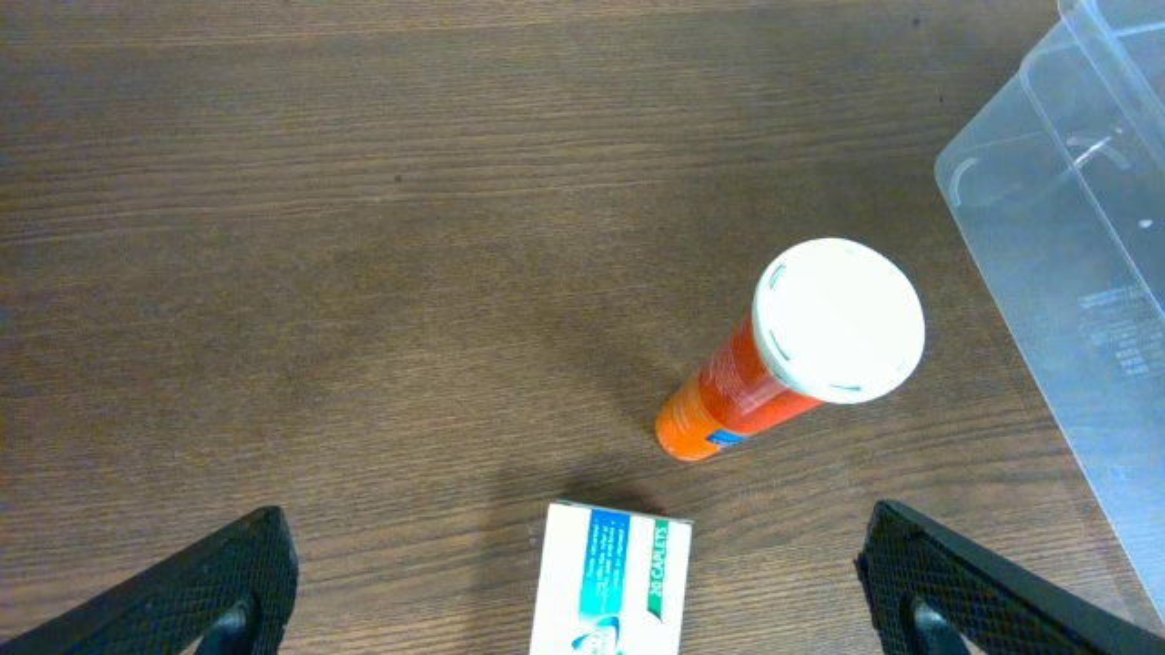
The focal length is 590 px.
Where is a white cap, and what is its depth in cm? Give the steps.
Pixel: (840, 326)
Endpoints: (754, 321), (923, 321)
Size in the image = 923 − 754 = 169 px
Real size ≈ 3.4 cm
Distance from the camera = focal length × real size ÷ size in the image = 590 × 3.4 ÷ 169 = 11.9 cm
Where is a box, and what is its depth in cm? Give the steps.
Pixel: (612, 581)
Endpoints: (540, 577), (683, 593)
Size in the image = √((683 − 540)² + (593 − 577)²) = 144 px
Real size ≈ 4.9 cm
Distance from the camera = focal length × real size ÷ size in the image = 590 × 4.9 ÷ 144 = 20.1 cm
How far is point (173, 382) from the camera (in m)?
0.241
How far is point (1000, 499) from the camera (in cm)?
24.3
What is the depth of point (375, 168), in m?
0.280
